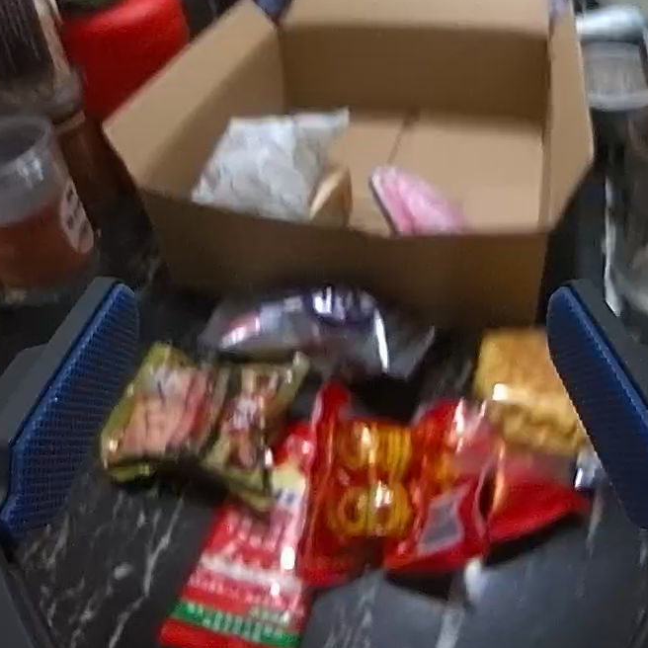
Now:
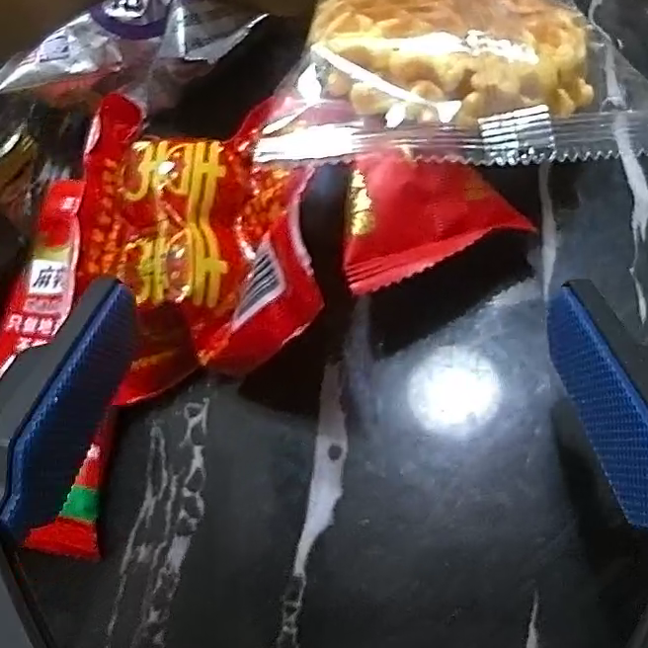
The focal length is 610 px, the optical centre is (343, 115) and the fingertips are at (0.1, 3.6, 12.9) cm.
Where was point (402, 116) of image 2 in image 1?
[534, 445]
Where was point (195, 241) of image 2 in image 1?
[395, 498]
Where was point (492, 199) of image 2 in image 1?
[572, 489]
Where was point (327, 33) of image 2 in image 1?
[493, 380]
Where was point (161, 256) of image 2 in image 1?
[374, 506]
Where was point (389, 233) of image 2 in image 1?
[514, 505]
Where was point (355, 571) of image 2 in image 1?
out of view
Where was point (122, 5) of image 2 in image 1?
[329, 302]
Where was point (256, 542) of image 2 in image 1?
out of view
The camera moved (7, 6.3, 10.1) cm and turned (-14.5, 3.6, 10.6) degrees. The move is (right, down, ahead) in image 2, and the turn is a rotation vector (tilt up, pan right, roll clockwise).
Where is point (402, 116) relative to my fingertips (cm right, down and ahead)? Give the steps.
Match in image 1: (534, 445)
Lens distortion: too large to triangulate
Depth by eye ≈ 14.6 cm
Right of the camera = (x - centre x) × depth / focal length = (402 - 343) × 14.6 / 610 = 1.4 cm
Down from the camera = (y - centre y) × depth / focal length = (116 - 115) × 14.6 / 610 = 0.0 cm
From the fingertips = (right, down, depth) - fingertips = (1.4, 0.0, 14.6) - (0.1, 3.6, 12.9) = (1.3, -3.6, 1.7) cm
Would the fingertips close on that exact spot? no
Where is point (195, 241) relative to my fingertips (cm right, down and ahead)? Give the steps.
Match in image 1: (395, 498)
Lens distortion: too large to triangulate
Depth by eye ≈ 15.4 cm
Right of the camera ≈ -3.9 cm
Down from the camera ≈ 3.3 cm
From the fingertips = (right, down, depth) - fingertips = (-3.9, 3.3, 15.4) - (0.1, 3.6, 12.9) = (-4.0, -0.3, 2.5) cm
Would the fingertips close on that exact spot? no
